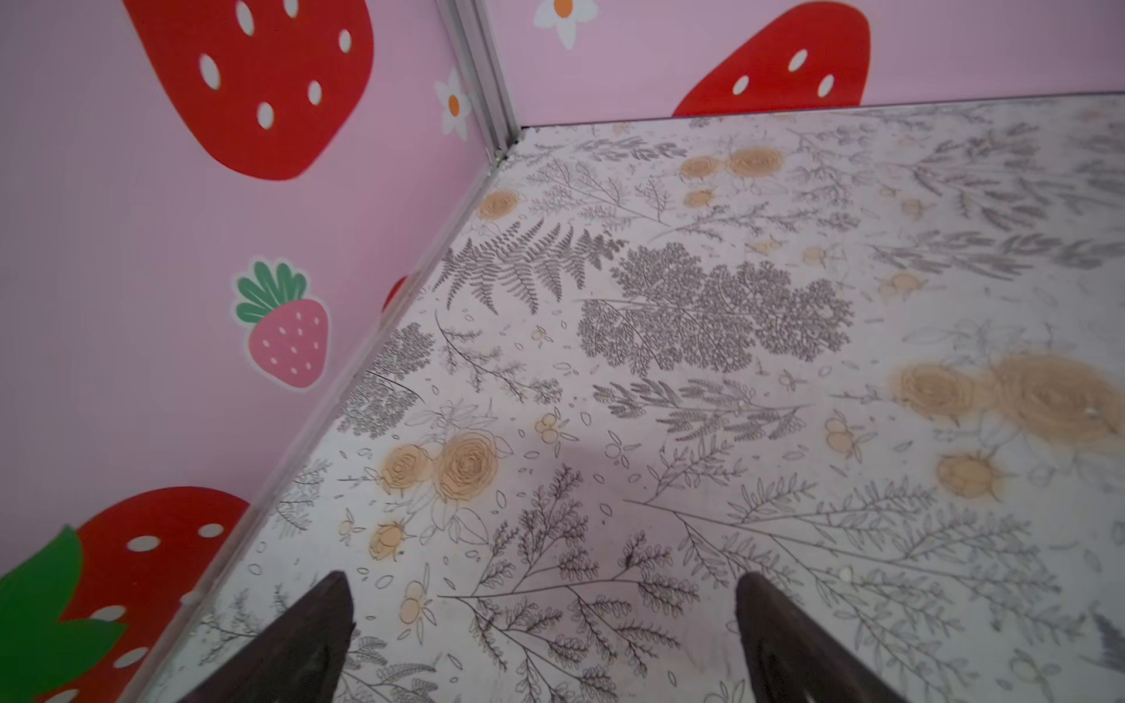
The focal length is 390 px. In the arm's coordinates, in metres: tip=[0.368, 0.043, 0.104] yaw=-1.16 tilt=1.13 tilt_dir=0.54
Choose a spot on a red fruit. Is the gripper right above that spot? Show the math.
Red fruit: at (286, 343)
Where the gripper would land: (601, 633)
Gap right in the image ~ -0.232 m
Gap up in the image ~ 0.187 m
Image right, in the arm's axes = (cos(yaw), sin(yaw)) = (cos(-1.16), sin(-1.16)) = (0.399, -0.917)
Image up, in the arm's axes = (-sin(yaw), cos(yaw)) = (0.917, 0.399)
Move = gap right * image right + gap up * image up = -0.232 * (0.399, -0.917) + 0.187 * (0.917, 0.399) = (0.079, 0.287) m
New position = tip + move = (0.368, 0.043) + (0.079, 0.287) = (0.447, 0.330) m
Distance to move = sqrt(0.079**2 + 0.287**2) = 0.298 m
Lined up (within 0.02 m)? 0.298 >= 0.02, so no
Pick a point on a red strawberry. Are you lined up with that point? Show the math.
Red strawberry: at (263, 67)
Where the gripper would land: (601, 633)
Gap right in the image ~ -0.189 m
Gap up in the image ~ 0.308 m
Image right, in the arm's axes = (cos(yaw), sin(yaw)) = (cos(-1.16), sin(-1.16)) = (0.399, -0.917)
Image up, in the arm's axes = (-sin(yaw), cos(yaw)) = (0.917, 0.399)
Move = gap right * image right + gap up * image up = -0.189 * (0.399, -0.917) + 0.308 * (0.917, 0.399) = (0.207, 0.296) m
New position = tip + move = (0.368, 0.043) + (0.207, 0.296) = (0.575, 0.339) m
Distance to move = sqrt(0.207**2 + 0.296**2) = 0.361 m
Lined up (within 0.02 m)? 0.361 >= 0.02, so no
